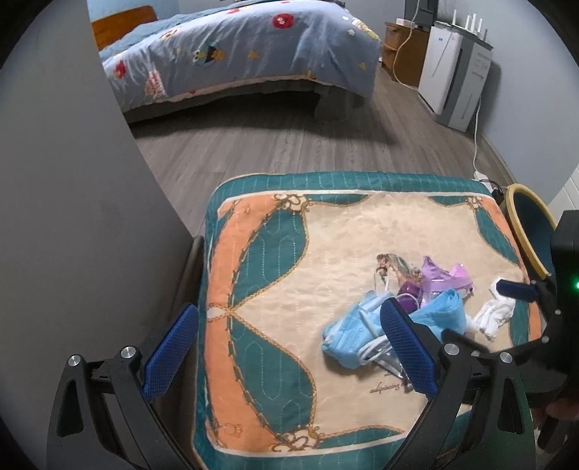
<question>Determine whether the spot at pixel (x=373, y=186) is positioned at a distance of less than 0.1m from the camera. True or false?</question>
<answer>False</answer>
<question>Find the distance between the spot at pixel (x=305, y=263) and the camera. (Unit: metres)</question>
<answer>Approx. 0.270m</answer>
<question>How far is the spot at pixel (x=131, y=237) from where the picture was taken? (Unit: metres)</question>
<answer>Approx. 0.267m</answer>
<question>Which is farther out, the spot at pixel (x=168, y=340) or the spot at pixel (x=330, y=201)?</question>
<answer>The spot at pixel (x=330, y=201)</answer>
